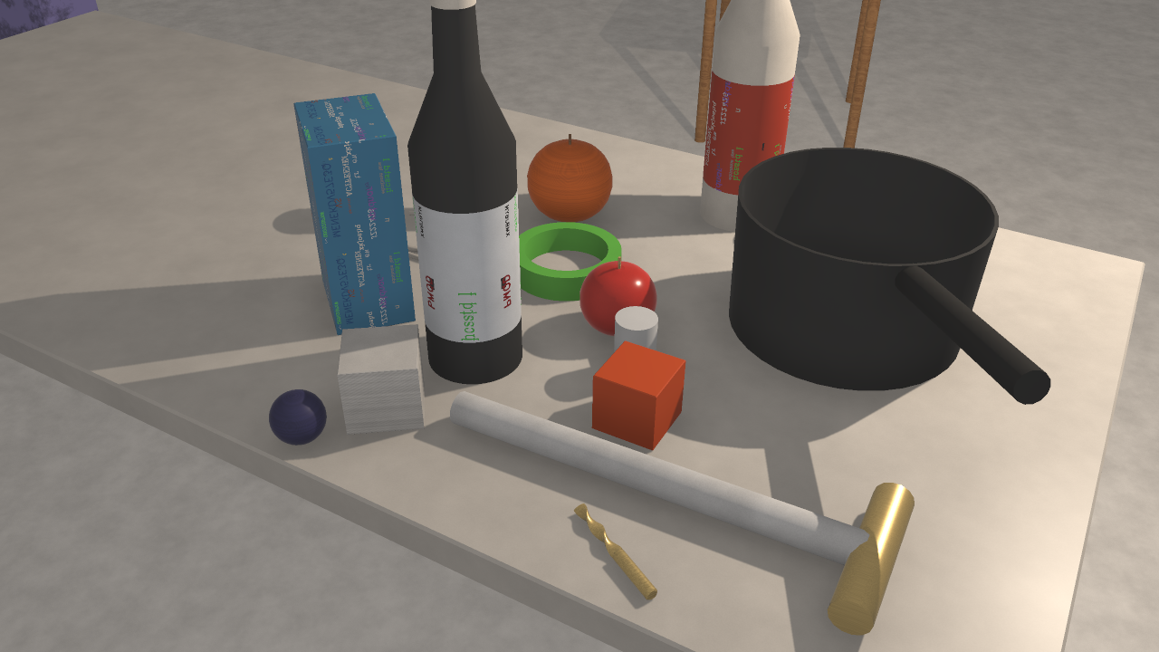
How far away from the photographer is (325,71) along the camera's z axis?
1.33 meters

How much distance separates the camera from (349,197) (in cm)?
76.3

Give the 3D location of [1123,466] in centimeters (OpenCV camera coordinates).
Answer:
(87.2, 22.6, 159.3)

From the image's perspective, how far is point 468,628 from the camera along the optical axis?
1324mm

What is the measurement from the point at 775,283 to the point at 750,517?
0.20 m

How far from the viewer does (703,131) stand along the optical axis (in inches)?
101.96

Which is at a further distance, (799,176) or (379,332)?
(799,176)

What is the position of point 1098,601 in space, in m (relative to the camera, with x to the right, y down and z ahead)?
(0.716, 0.380, 1.368)

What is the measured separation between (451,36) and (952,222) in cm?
45.4

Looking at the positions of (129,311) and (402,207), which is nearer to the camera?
(402,207)

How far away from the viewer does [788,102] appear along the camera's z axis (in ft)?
3.01

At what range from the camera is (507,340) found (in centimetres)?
76.5

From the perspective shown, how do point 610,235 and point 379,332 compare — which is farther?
point 610,235

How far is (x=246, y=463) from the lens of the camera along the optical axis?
72.6 cm

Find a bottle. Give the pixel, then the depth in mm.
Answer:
(465, 210), 687 mm

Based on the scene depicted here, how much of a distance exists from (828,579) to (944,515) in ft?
0.34

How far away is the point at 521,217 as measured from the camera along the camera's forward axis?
3.271 ft

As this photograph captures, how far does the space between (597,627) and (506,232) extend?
11.07 inches
